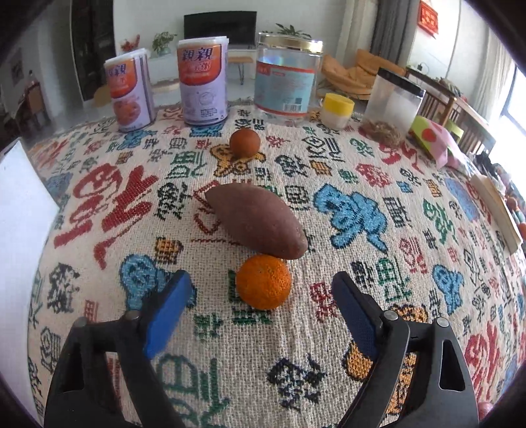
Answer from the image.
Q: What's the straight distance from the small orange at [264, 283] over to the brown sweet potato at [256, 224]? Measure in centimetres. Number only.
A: 3.4
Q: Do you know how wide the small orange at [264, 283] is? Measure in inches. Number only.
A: 1.2
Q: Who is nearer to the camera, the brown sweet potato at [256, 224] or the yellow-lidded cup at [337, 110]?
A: brown sweet potato
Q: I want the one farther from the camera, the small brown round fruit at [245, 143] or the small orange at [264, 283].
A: small brown round fruit
